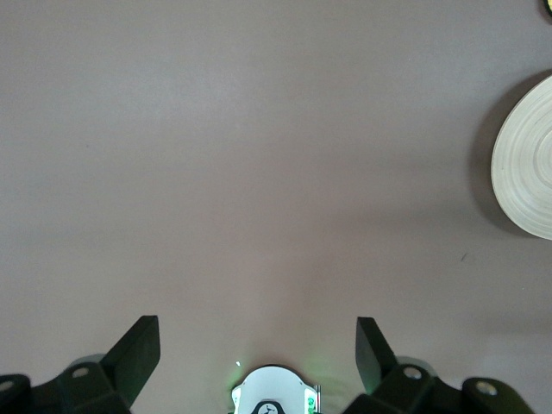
Q: Distance of the point at (334, 258) from the lens, in centimetres? Use a full sentence.
A: From where the picture was taken, the point at (334, 258) is about 65.8 cm away.
Q: how far away is the point at (419, 104) from the camera in this shot
(in centimetres) Use a full sentence.
A: The point at (419, 104) lies at roughly 57.5 cm from the camera.
Q: depth check: the point at (41, 169) beyond the point at (246, 17)? Reply YES or NO.
A: YES
Q: So how far away from us is the point at (347, 256) in this picture, in centimetres? Use a full sentence.
A: Looking through the camera, the point at (347, 256) is about 65.6 cm away.
Q: Give me the range from the camera to the point at (456, 318). (in centimetres) Use a full sentence.
A: In this image, the depth of the point at (456, 318) is roughly 67.9 cm.
Q: what's the real distance the point at (244, 267) to the point at (246, 17)
(in centimetres) Use a full sentence.
A: The straight-line distance between the point at (244, 267) and the point at (246, 17) is 45.3 cm.
Q: Could you estimate how far the point at (244, 267) is from the camera, in centimetres? Use a full sentence.
A: The distance between the camera and the point at (244, 267) comes out to 67.4 cm.
